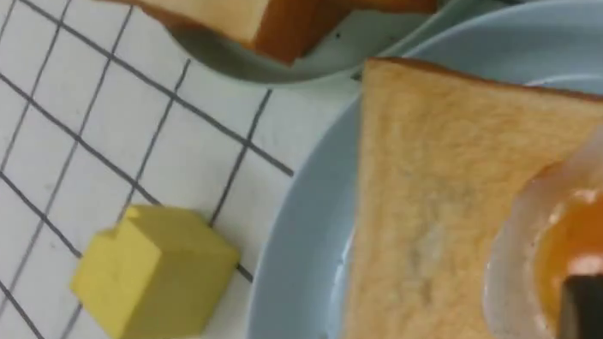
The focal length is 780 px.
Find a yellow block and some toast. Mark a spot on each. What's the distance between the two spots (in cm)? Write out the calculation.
Yellow block: pixel (156, 267), depth ≈ 25.0 cm
Toast: pixel (461, 133), depth ≈ 19.2 cm
Difference in the image plane ≈ 10.1 cm
Depth difference = 25.0 - 19.2 = 5.8 cm
Total distance = sqrt(difference in the image plane^2 + depth difference^2) = sqrt(10.1^2 + 5.8^2) = 11.6 cm
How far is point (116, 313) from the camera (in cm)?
25.5
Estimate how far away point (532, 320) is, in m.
0.180
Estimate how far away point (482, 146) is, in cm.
18.8
